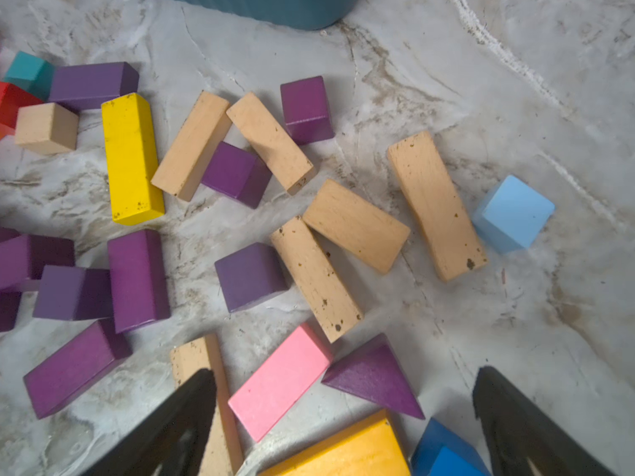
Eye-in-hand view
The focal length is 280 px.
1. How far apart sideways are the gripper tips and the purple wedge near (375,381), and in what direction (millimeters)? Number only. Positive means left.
-14
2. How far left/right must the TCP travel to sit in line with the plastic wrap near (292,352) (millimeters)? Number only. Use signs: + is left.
no plastic wrap in this image
